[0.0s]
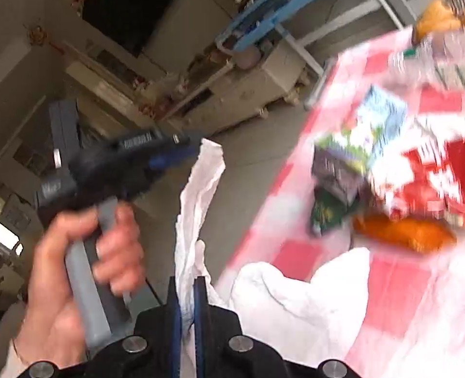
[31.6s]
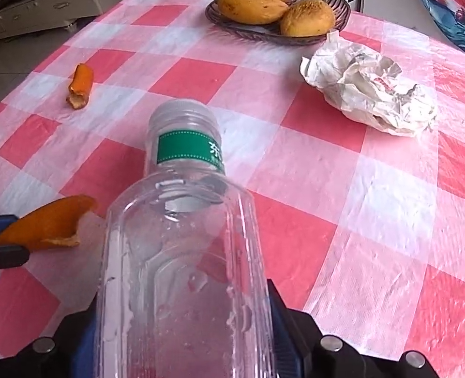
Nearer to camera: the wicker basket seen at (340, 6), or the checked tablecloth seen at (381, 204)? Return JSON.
{"value": "checked tablecloth"}
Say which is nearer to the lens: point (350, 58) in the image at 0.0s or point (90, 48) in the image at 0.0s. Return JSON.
{"value": "point (350, 58) in the image at 0.0s"}
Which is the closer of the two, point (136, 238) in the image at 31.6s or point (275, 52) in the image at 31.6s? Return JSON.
{"value": "point (136, 238) in the image at 31.6s"}
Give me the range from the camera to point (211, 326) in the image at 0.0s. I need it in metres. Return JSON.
{"value_m": 0.09}
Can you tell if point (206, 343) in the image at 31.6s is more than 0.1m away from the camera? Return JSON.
{"value": false}
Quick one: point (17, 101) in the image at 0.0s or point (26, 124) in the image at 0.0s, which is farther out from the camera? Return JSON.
{"value": "point (26, 124) in the image at 0.0s"}
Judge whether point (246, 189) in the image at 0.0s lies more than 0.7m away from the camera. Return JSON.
{"value": true}
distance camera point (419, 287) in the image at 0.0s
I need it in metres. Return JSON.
{"value_m": 0.17}
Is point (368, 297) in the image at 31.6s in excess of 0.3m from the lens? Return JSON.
{"value": false}
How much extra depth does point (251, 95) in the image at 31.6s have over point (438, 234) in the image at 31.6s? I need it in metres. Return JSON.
{"value_m": 0.07}
